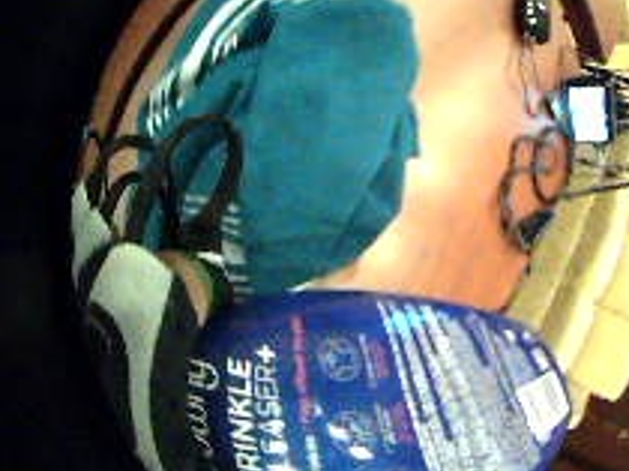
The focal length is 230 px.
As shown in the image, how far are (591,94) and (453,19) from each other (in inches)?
14.46

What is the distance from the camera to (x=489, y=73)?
0.602 ft

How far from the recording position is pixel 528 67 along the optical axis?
0.18 metres

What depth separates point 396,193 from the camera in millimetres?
207

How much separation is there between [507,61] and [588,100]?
0.865ft

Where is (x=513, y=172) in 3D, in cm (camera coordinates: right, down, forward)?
(27.7, -9.4, 23.2)

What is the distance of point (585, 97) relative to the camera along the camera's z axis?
6.44 inches

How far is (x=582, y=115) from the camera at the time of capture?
0.611 ft

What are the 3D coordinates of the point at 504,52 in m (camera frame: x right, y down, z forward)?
(0.221, -0.260, 0.171)

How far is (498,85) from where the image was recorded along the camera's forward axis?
0.620 ft

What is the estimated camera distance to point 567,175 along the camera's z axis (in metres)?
0.25

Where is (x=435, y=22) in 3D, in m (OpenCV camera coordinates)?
(0.100, -0.241, 0.164)

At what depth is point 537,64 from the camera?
0.568ft

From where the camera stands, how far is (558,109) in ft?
0.66
